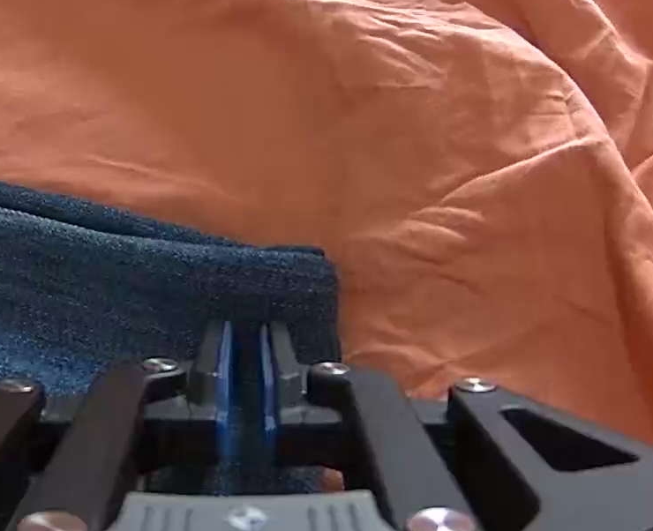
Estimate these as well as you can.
> Depth estimate for the point at column 379, row 8, please. (in millimetres)
210
> Depth estimate for the point at column 326, row 272, please. (in millimetres)
148
> Depth estimate for the point at column 323, row 377, please. (in millimetres)
101
> Depth estimate for the point at column 588, row 330, please. (in millimetres)
161
> Depth estimate for the point at column 167, row 268, please. (in millimetres)
143
